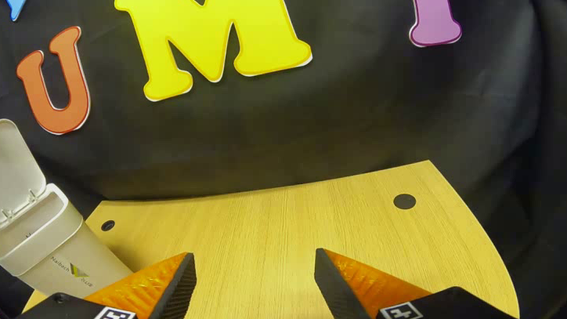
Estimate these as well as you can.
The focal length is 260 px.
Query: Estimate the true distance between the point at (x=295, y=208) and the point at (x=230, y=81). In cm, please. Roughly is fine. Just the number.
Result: 37
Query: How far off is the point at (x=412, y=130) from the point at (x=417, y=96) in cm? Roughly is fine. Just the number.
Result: 10
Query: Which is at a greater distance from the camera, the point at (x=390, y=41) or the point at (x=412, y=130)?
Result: point at (x=412, y=130)
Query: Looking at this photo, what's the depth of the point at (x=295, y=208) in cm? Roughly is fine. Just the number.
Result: 61
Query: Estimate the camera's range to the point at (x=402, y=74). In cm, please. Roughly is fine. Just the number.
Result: 47
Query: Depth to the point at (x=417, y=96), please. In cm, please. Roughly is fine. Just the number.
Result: 50
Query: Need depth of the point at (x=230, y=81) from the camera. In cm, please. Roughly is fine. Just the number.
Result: 47
